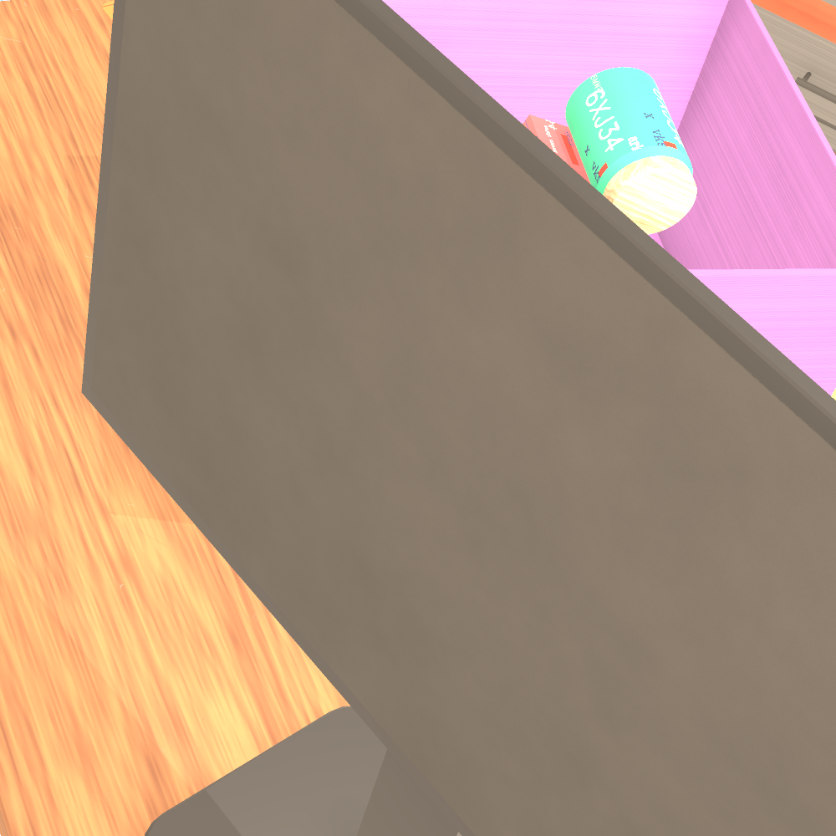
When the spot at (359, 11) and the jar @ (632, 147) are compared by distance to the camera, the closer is the spot at (359, 11).
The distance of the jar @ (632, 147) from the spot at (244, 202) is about forty-six centimetres.
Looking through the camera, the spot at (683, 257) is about one hundred thirty-four centimetres away.
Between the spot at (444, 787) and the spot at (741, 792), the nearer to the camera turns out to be the spot at (741, 792).
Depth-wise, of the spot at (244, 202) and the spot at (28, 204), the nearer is the spot at (244, 202).
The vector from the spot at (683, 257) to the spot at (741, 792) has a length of seventy-five centimetres.
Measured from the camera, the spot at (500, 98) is one hundred twenty-eight centimetres away.
